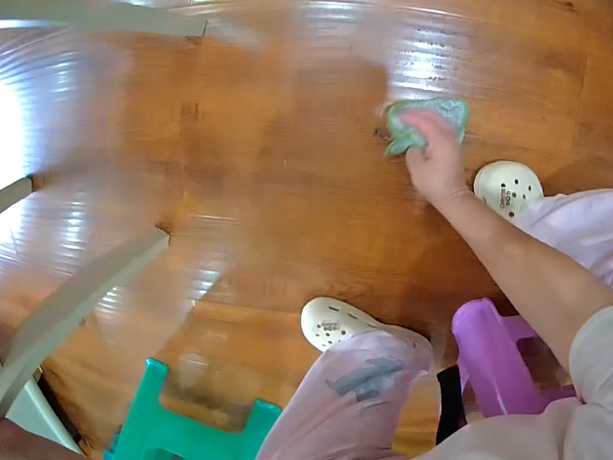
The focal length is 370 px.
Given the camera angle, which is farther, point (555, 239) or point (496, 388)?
point (496, 388)

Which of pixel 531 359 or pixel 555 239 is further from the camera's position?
pixel 531 359

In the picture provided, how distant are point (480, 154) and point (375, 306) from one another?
307 mm

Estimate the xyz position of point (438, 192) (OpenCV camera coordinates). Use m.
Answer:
(0.149, -0.043, 0.398)

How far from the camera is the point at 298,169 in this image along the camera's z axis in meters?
0.547

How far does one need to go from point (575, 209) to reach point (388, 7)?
37.9cm

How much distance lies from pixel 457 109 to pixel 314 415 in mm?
440

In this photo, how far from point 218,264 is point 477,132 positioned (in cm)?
47.7

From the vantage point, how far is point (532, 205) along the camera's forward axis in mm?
449

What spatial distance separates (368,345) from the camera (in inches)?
22.19

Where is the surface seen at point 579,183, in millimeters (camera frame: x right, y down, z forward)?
(429, -77, 467)

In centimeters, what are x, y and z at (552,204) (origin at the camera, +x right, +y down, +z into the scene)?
(33.5, -3.6, 42.5)

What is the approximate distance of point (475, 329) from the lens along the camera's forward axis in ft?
1.803

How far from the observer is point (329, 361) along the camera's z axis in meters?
0.539

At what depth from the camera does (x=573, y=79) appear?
1.338ft

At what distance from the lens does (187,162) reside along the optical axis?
1.905 ft

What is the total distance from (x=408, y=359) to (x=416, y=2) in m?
0.544

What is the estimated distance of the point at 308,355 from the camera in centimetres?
69.5

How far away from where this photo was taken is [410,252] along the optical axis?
55.7 centimetres

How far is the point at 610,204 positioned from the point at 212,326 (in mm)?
719
